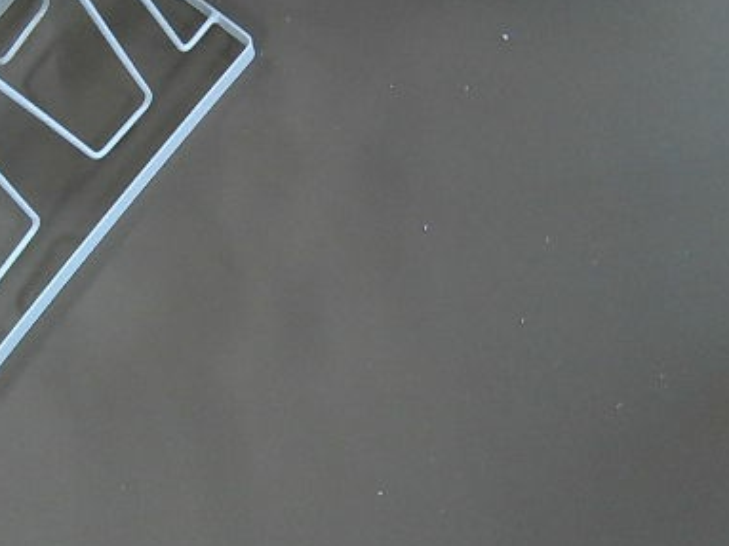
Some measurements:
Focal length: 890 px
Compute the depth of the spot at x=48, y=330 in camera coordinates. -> Its depth is about 0.434 m.
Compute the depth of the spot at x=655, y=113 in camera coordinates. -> Its depth is about 0.462 m.
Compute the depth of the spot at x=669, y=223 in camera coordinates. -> Its depth is about 0.452 m.
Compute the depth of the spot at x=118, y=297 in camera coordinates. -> Its depth is about 0.438 m.
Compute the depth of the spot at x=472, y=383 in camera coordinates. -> Its depth is about 0.434 m.
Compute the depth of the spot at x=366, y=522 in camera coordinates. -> Its depth is about 0.420 m.
